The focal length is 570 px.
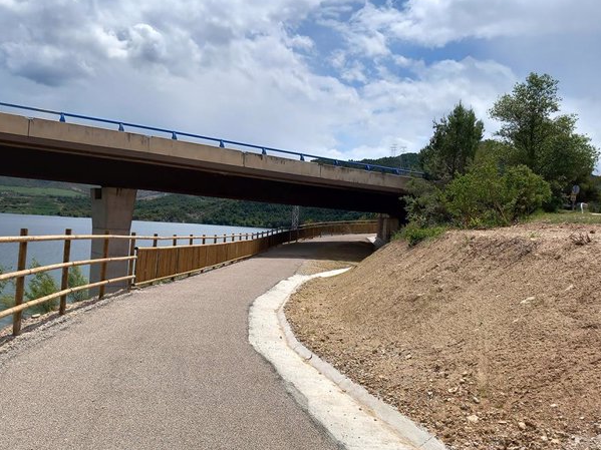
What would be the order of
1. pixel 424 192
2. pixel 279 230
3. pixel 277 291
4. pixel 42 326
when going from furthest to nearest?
pixel 279 230 > pixel 424 192 > pixel 277 291 > pixel 42 326

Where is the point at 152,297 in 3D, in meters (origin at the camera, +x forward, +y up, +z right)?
(13.30, -1.70, -3.50)

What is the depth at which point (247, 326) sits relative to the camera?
10795 mm

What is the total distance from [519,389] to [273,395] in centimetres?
258

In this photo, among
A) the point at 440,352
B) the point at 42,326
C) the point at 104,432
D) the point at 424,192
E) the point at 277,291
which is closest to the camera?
the point at 104,432

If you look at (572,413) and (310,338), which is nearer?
(572,413)

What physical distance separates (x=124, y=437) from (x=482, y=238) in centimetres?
864

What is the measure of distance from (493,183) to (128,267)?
9980 mm

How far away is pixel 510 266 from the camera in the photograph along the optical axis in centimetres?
925

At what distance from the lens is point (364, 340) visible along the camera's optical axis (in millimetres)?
9280

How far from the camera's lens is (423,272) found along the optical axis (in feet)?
38.2

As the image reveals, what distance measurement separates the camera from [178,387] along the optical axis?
6195 millimetres

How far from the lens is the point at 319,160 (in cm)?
4017

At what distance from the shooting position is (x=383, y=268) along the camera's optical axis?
1498cm

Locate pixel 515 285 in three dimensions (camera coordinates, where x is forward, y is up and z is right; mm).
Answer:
(8332, -883, 3145)

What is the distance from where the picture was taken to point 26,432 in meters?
4.60

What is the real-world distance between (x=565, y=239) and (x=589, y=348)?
13.3 feet

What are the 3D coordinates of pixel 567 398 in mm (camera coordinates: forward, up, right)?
(5127, -1568, 2409)

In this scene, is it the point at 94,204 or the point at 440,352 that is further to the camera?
the point at 94,204

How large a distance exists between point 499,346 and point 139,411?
13.4 ft

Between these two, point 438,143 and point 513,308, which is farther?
point 438,143

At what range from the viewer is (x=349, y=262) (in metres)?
34.1

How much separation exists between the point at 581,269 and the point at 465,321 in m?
1.67
